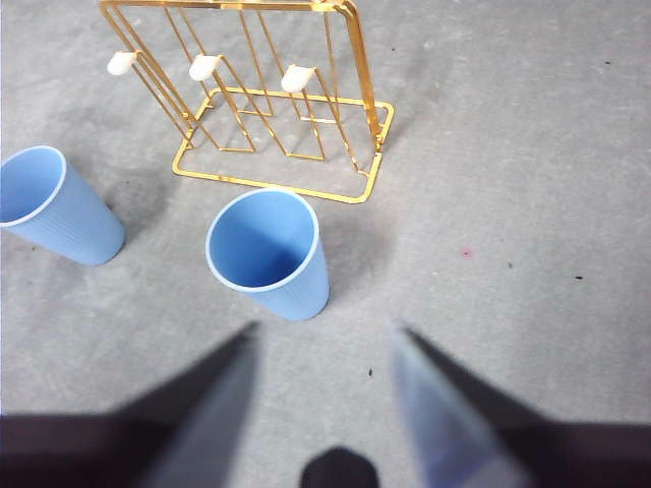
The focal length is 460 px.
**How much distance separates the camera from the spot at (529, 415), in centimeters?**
8.3 cm.

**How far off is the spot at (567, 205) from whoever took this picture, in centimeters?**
40.7 cm.

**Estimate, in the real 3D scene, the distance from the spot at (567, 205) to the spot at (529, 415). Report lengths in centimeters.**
37.1 cm.

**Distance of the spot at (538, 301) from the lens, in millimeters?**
374 mm.

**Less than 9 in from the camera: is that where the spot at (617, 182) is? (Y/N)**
N.

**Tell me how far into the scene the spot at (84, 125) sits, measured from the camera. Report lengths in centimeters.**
57.4 cm.

